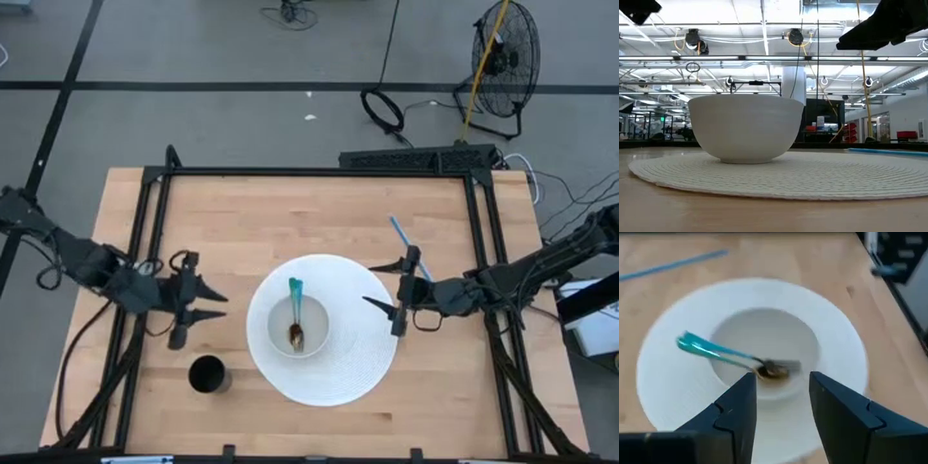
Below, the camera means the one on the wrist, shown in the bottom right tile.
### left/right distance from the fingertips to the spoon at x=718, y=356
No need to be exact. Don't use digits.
Six centimetres left

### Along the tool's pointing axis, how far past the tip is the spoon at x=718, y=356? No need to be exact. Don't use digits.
Eighteen centimetres

